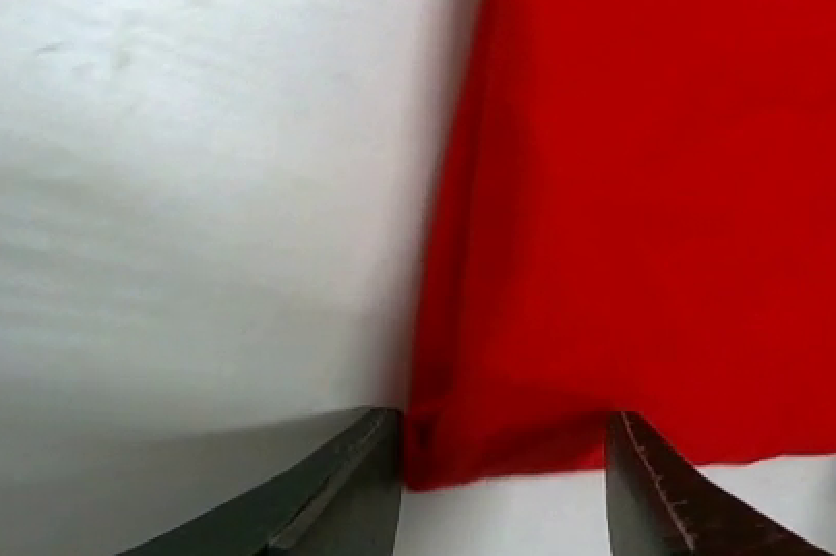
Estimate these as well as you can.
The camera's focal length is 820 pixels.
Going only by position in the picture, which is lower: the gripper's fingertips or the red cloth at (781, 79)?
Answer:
the gripper's fingertips
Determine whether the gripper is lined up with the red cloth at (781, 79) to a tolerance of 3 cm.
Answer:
no
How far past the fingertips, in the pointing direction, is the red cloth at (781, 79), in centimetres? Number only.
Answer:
7.7
